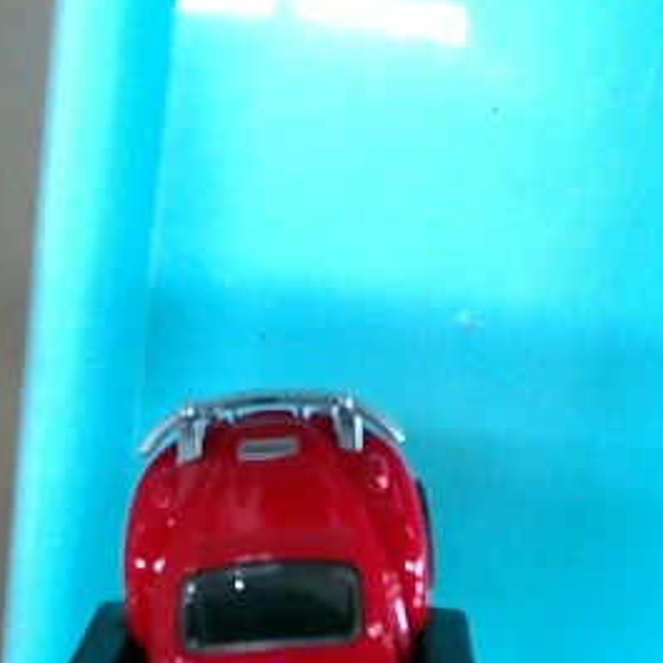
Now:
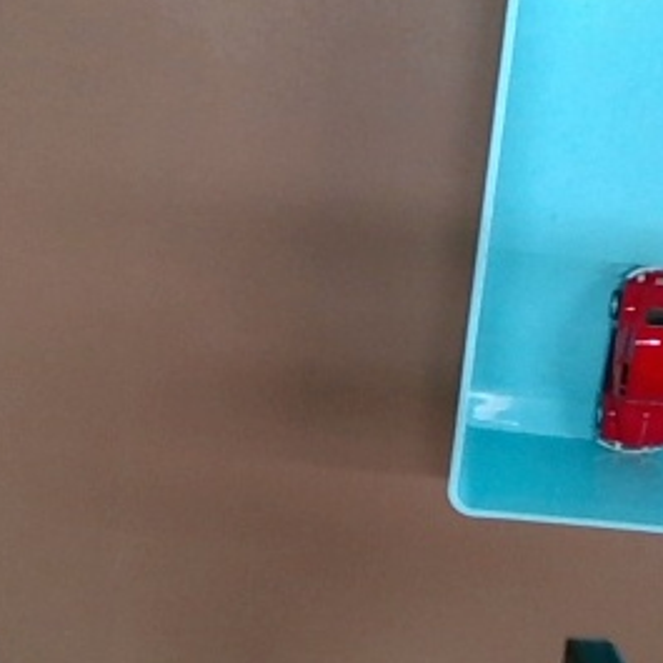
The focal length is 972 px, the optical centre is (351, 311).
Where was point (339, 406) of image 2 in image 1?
out of view
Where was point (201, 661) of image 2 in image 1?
out of view
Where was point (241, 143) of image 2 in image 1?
out of view
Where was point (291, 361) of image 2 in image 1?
out of view
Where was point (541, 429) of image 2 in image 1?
out of view
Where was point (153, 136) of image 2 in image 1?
out of view
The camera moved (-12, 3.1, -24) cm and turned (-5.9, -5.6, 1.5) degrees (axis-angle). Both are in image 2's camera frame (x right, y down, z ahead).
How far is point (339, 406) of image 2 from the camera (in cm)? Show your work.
In image 1: out of view, so can't triangulate
Depth ≈ 60.9 cm
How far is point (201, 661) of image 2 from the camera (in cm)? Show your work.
In image 1: out of view, so can't triangulate
Depth ≈ 66.4 cm
